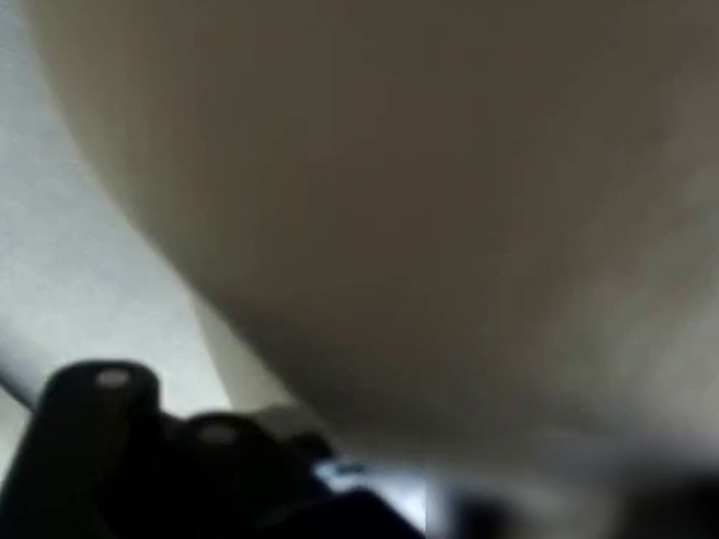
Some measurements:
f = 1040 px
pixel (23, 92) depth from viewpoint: 311 mm
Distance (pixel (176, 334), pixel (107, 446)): 272 mm
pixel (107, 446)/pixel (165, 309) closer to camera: Pixel (107, 446)
